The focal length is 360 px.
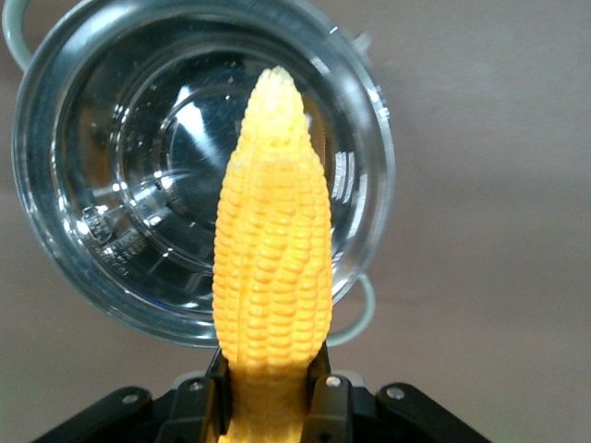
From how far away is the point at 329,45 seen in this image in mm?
218

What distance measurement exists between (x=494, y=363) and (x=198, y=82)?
0.431 metres

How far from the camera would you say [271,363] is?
12.2 centimetres

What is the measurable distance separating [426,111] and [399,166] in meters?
0.056

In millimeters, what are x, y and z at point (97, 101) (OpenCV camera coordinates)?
(-145, -88, 256)

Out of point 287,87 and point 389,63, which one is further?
point 389,63

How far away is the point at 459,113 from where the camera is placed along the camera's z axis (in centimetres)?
33.1

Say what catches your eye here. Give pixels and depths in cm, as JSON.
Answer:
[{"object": "corn", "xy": [272, 268], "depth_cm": 11.6}]

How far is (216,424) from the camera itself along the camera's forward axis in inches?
4.51

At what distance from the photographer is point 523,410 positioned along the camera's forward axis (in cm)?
42.7

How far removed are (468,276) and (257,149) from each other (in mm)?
337

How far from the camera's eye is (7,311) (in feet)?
1.337

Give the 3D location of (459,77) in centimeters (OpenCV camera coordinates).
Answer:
(14.7, -13.2, 32.2)

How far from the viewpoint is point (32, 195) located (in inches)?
9.24

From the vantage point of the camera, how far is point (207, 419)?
0.093 metres

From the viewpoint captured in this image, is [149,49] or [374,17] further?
[374,17]

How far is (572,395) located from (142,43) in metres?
0.569

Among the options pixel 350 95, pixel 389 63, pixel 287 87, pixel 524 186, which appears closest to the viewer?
pixel 287 87
